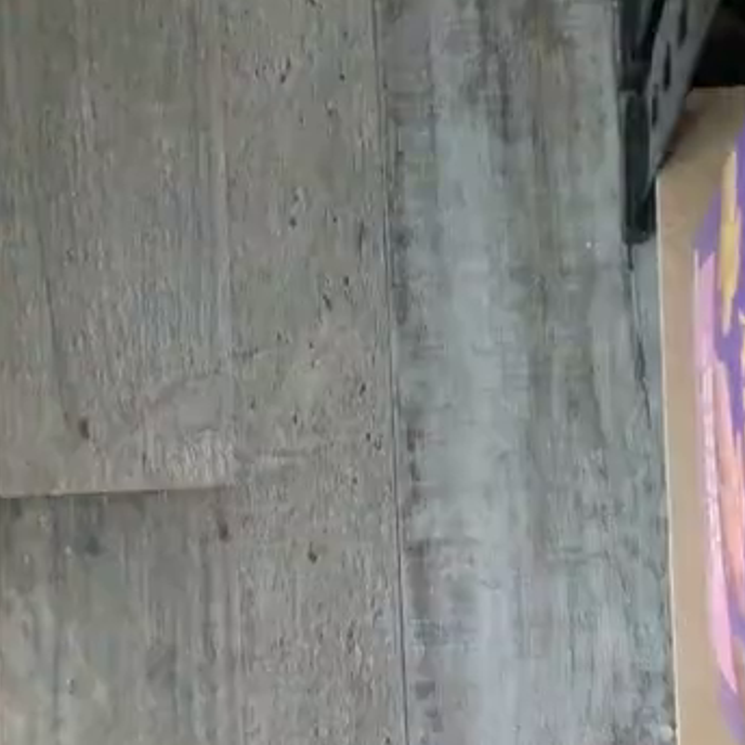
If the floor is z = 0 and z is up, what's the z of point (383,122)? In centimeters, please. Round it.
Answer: 0 cm
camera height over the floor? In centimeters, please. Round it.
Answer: 46 cm
